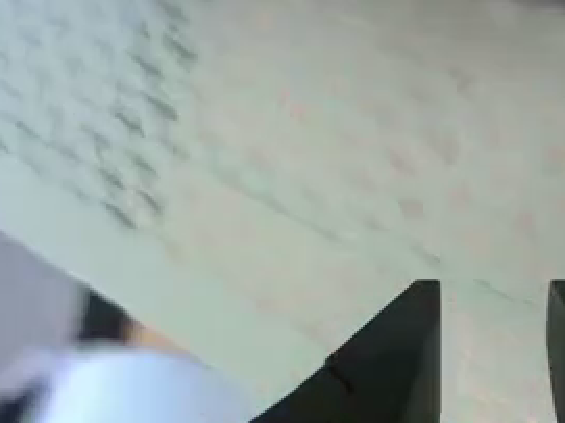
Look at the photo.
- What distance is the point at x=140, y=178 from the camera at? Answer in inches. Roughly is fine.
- 8 inches or so.
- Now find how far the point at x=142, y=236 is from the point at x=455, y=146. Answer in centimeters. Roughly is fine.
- About 9 centimeters, straight-line.
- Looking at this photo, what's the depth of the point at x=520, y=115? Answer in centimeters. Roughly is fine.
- About 14 centimeters from the camera.
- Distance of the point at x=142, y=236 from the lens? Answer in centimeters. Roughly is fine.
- 19 centimeters.
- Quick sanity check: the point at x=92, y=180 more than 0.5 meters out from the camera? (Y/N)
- N
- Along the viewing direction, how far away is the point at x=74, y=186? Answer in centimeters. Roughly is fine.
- Its depth is about 20 centimeters.
